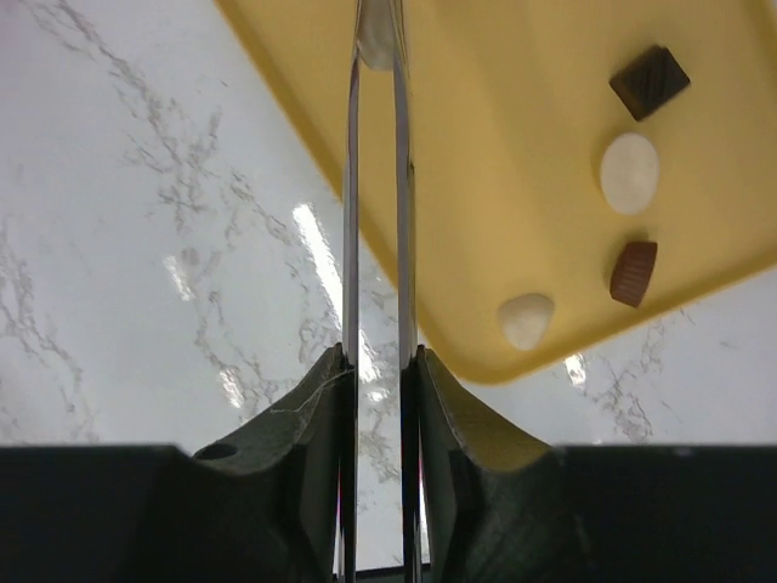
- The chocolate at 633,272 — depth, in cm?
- Roughly 24.8 centimetres.
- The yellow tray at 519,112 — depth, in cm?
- Roughly 25.2 centimetres.
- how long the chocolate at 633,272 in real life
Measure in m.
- It measures roughly 0.033 metres.
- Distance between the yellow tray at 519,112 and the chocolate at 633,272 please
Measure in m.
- The distance is about 0.104 metres.
